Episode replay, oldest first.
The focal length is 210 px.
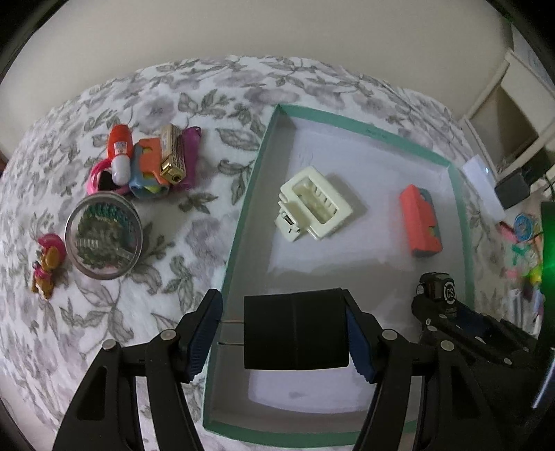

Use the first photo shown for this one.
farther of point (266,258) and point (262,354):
point (266,258)
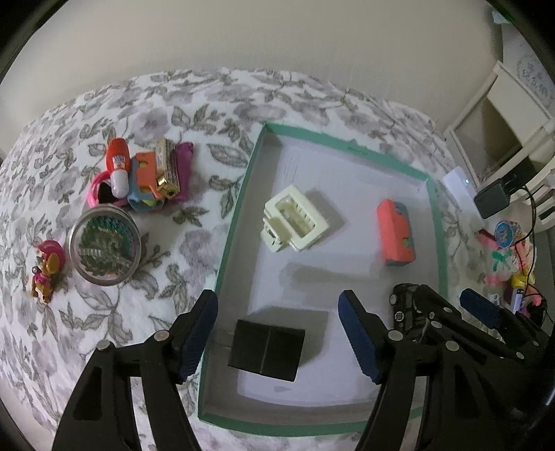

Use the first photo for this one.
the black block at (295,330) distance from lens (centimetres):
9.2
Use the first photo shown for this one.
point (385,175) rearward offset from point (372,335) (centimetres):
12.5
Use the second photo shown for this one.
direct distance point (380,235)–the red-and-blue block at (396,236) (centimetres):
2.3
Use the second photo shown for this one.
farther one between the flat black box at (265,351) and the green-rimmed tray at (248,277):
green-rimmed tray
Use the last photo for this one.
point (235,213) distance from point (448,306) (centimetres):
17.5
